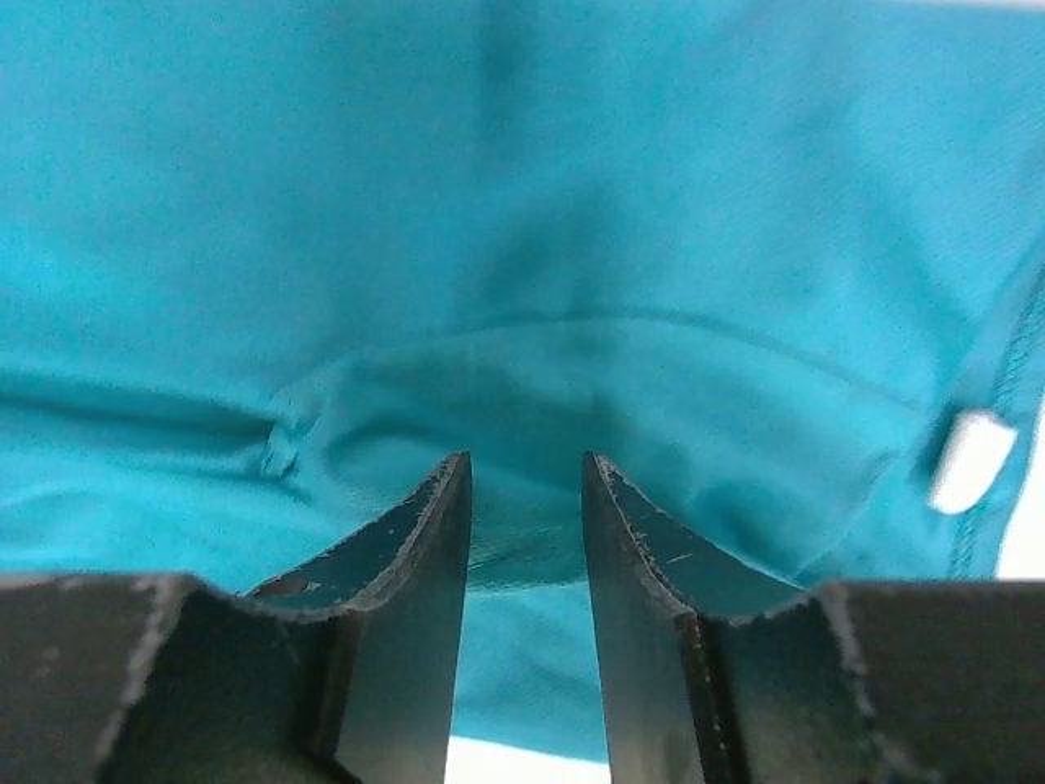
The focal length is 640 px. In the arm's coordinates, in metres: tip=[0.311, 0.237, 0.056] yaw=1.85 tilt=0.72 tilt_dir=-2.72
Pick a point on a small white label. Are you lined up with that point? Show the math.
Small white label: pixel (975, 463)
Going straight down, the gripper lands at: (536, 433)
Error right in the picture ≈ 0.117 m
Error up in the picture ≈ -0.003 m
Picture right, in the arm's axes = (cos(yaw), sin(yaw)) = (cos(1.85), sin(1.85)) = (-0.276, 0.961)
Picture up, in the arm's axes = (-sin(yaw), cos(yaw)) = (-0.961, -0.276)
Move = error right × picture right + error up × picture up = 0.117 × (-0.276, 0.961) + (-0.003) × (-0.961, -0.276) = (-0.029, 0.113) m
Target = tip + move = (0.311, 0.237) + (-0.029, 0.113) = (0.282, 0.350) m
Distance to move = √((-0.029)² + 0.113²) = 0.117 m
Lined up (within 0.02 m)? 0.117 ≥ 0.02, so no
